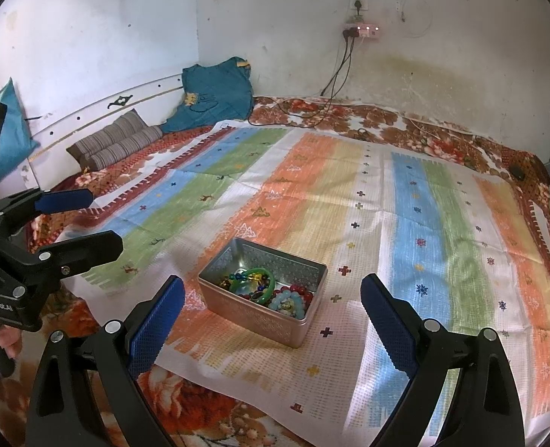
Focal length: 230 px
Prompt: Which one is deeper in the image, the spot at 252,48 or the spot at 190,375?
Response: The spot at 252,48.

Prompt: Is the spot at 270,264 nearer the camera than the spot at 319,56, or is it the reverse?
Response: The spot at 270,264.

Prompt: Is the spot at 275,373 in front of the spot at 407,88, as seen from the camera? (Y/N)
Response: Y.

